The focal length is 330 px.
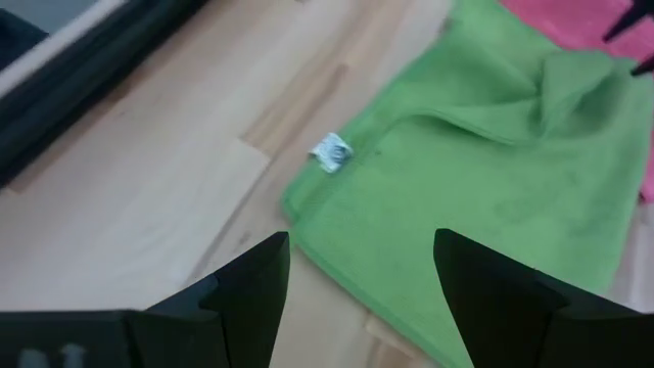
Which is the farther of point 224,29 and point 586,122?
point 586,122

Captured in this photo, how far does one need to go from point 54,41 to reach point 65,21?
0.060 ft

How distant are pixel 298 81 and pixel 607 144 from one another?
9.91 inches

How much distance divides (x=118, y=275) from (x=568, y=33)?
39.1 centimetres

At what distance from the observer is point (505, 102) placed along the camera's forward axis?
25.1 centimetres

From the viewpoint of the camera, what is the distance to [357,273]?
184 millimetres

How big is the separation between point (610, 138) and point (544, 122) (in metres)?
0.07

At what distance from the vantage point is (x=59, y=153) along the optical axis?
16.7 cm

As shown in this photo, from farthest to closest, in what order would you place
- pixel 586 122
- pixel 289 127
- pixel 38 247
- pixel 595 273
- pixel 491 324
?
pixel 586 122
pixel 595 273
pixel 289 127
pixel 38 247
pixel 491 324

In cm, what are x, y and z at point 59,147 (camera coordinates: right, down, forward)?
(-13.9, -2.0, 16.8)

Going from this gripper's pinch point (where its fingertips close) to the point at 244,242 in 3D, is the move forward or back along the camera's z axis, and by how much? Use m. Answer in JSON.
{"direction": "forward", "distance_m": 0.067}

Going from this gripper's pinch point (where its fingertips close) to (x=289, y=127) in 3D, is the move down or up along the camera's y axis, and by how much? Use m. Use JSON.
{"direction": "up", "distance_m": 0.057}

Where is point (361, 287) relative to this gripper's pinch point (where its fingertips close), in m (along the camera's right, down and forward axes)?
(0.007, 0.036, 0.072)

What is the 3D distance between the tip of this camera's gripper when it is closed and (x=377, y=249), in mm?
86

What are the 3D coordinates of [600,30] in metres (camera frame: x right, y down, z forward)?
(0.246, -0.143, 0.298)

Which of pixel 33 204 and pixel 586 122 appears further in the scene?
pixel 586 122

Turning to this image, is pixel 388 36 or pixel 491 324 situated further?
pixel 388 36

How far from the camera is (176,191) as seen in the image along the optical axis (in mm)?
176

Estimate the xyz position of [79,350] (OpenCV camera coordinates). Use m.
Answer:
(-0.028, 0.018, 0.036)

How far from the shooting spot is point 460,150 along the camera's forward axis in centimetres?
23.2

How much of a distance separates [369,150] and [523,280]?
5.94 inches

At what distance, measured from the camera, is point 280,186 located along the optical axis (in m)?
0.19

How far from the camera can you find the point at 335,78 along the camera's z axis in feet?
0.75

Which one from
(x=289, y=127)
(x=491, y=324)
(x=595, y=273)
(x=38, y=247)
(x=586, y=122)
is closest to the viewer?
(x=491, y=324)

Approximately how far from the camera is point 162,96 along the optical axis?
19.1 centimetres

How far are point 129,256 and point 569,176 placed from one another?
0.30 meters

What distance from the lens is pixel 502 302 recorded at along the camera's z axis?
0.231 ft
